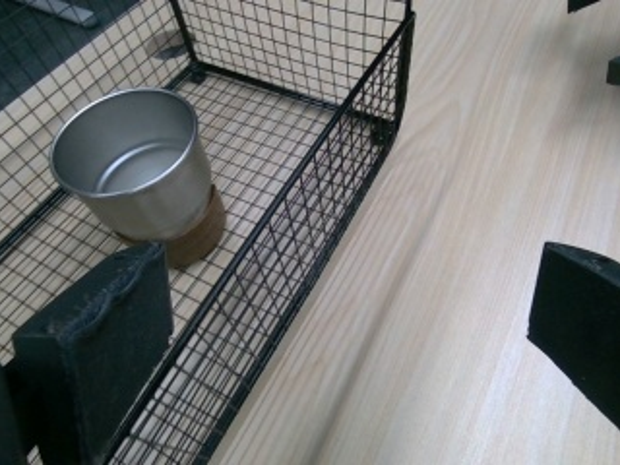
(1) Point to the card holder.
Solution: not in view
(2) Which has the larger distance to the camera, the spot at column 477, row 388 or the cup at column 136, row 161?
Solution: the cup at column 136, row 161
